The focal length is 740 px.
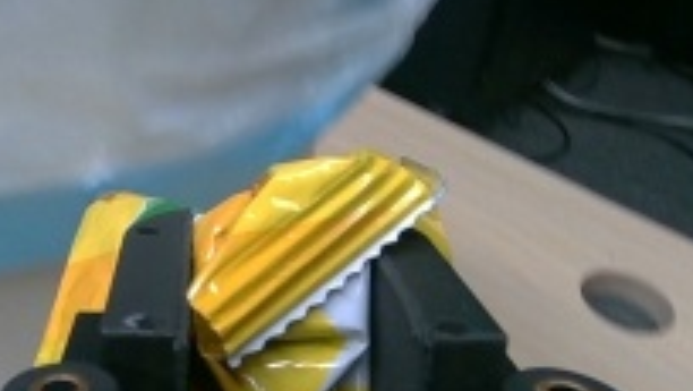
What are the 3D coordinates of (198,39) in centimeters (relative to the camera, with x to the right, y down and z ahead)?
(-3.4, -3.6, 16.8)

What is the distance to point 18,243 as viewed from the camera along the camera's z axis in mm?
173

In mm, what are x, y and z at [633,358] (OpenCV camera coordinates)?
(143, 84, 410)

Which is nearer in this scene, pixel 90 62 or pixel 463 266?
pixel 90 62

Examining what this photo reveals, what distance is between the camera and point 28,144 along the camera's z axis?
6.24 inches

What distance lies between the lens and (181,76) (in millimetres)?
169

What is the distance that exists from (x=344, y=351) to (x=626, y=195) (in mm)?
1785

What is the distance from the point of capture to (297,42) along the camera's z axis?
0.612 feet

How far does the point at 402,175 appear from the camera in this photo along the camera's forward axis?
104mm

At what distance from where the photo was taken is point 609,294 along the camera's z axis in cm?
45.7

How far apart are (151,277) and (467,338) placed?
0.116 feet

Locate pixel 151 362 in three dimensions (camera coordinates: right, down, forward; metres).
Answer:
(-0.020, 0.017, 0.074)

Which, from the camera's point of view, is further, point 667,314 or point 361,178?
point 667,314

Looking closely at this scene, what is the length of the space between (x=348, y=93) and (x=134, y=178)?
0.212ft

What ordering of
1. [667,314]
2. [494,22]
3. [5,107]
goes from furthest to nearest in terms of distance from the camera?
[494,22]
[667,314]
[5,107]

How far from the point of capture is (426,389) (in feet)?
0.26

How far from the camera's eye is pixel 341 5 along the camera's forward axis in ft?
0.64

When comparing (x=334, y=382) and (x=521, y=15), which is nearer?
(x=334, y=382)

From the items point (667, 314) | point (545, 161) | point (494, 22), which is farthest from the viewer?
point (545, 161)

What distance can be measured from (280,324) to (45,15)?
0.10 metres

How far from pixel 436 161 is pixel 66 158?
1.284 feet

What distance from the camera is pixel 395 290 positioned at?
87mm
